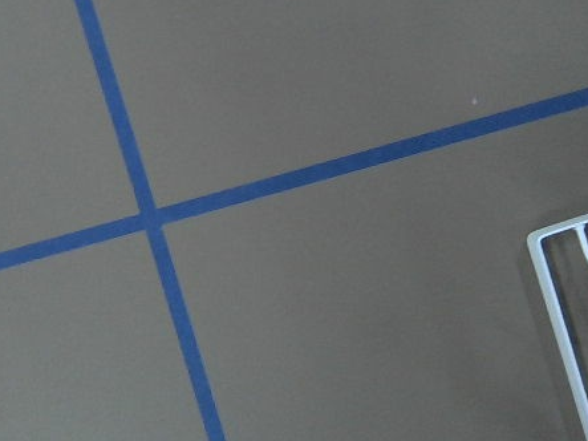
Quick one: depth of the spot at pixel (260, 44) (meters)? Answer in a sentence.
Along the camera's viewing axis, the spot at pixel (260, 44) is 0.353 meters out.
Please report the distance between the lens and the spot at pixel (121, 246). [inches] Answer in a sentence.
The range from the camera to the spot at pixel (121, 246) is 14.2 inches.
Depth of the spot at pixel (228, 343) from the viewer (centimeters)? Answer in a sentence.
The estimated depth of the spot at pixel (228, 343) from the camera is 37.0 centimeters.
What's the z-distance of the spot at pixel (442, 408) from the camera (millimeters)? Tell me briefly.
The spot at pixel (442, 408) sits 378 millimeters from the camera.
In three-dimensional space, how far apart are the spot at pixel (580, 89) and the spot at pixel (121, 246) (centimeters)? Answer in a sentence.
The distance of the spot at pixel (580, 89) from the spot at pixel (121, 246) is about 28.1 centimeters.
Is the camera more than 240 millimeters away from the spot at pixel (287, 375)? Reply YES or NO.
YES.
